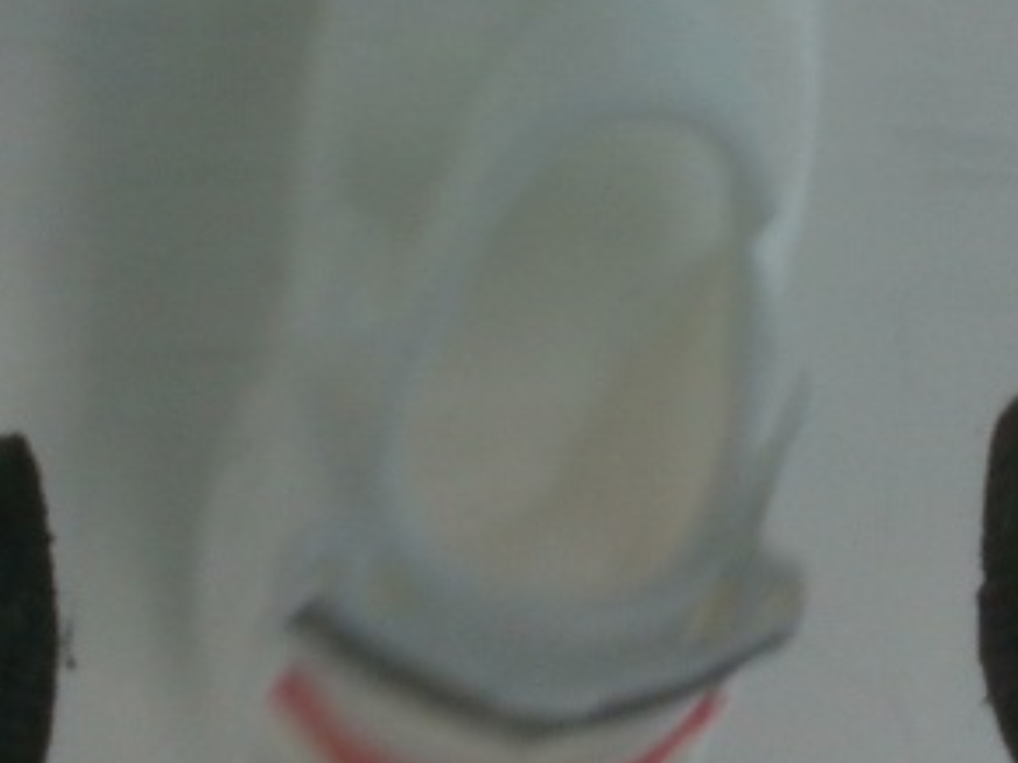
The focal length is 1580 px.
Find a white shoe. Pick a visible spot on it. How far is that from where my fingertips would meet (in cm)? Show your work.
Where the fingertips would meet: at (546, 532), depth ≈ 11.9 cm
White shoe: at (491, 579), depth ≈ 14.7 cm
Forward = object depth - fingertip depth = 14.7 - 11.9 = 2.8 cm
Right of the fingertips ≈ -0.4 cm
Down from the fingertips ≈ 1.1 cm
Total distance = √(forward² + right² + down²) = √(2.8² + (-0.4)² + 1.1²) = 3.0 cm
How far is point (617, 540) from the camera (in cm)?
15.5
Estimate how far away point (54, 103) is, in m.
0.155
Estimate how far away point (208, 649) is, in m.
0.180
